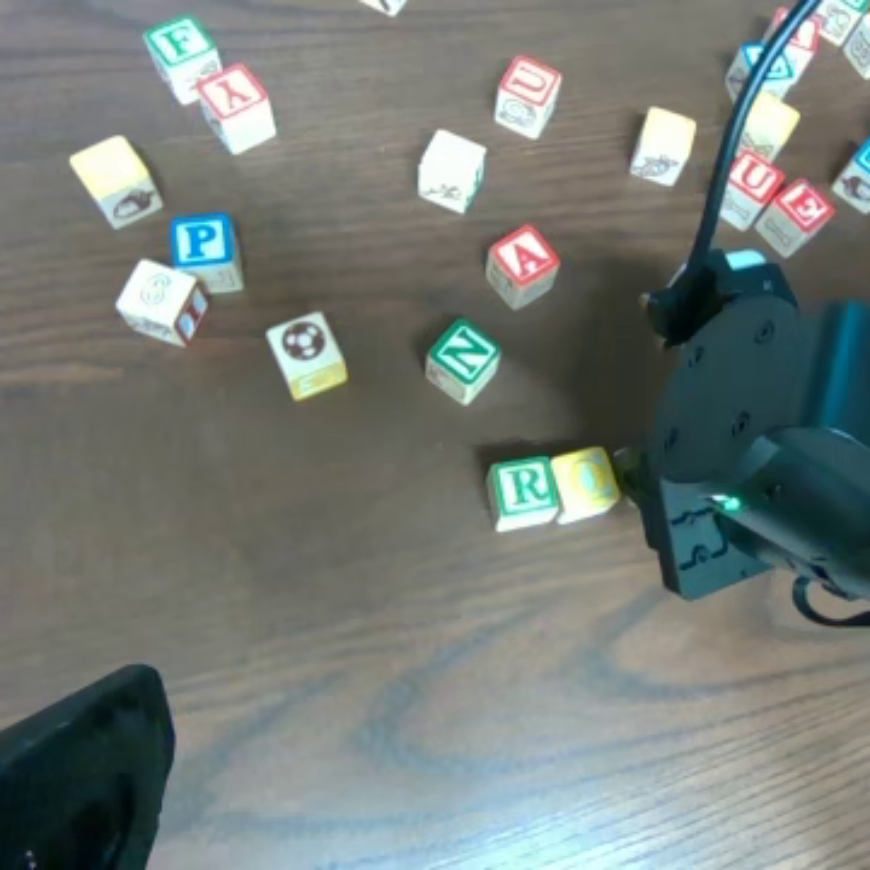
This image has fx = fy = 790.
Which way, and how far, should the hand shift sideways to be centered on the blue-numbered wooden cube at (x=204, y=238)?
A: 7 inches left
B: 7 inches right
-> A: 7 inches left
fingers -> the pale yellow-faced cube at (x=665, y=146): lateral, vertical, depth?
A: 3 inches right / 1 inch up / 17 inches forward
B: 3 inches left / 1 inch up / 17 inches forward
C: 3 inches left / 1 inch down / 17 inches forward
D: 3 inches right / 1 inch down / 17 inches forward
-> A: 3 inches right / 1 inch up / 17 inches forward
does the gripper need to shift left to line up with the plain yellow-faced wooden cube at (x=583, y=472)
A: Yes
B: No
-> B: No
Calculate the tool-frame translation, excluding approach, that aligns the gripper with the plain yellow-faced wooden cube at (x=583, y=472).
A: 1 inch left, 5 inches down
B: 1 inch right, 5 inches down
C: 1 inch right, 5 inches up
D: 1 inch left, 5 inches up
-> B: 1 inch right, 5 inches down
